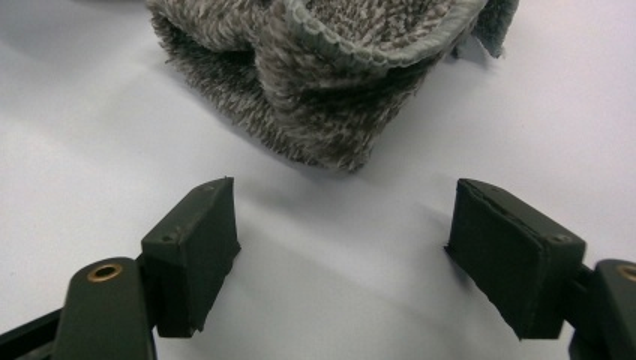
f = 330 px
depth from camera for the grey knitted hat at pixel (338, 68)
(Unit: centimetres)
6.3 cm
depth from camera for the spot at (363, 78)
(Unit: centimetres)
6.6 cm
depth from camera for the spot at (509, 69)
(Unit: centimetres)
14.8 cm
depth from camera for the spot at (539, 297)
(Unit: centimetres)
6.5 cm
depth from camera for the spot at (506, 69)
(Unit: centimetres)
14.8 cm
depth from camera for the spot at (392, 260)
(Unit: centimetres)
10.7 cm
